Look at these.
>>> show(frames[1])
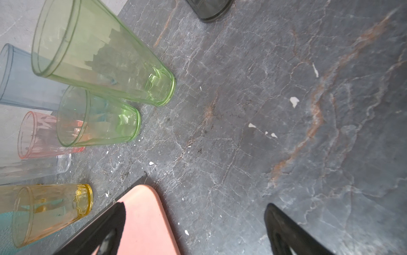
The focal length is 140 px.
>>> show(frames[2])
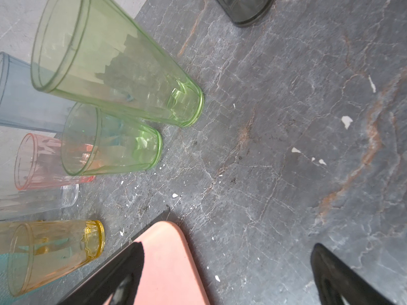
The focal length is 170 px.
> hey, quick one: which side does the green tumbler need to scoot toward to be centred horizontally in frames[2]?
Right
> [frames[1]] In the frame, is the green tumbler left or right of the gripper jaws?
Left
